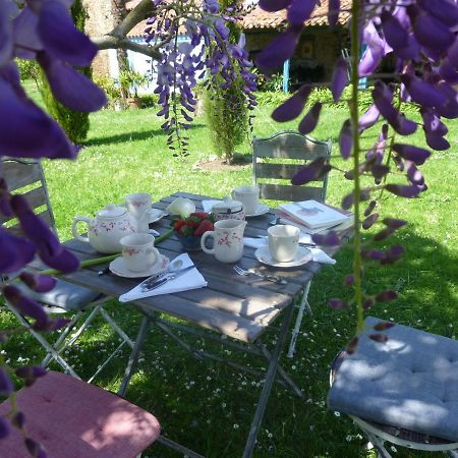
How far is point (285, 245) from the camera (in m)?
1.959
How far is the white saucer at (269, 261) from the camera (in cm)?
199.9
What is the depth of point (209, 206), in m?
2.715
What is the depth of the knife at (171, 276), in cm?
183.3
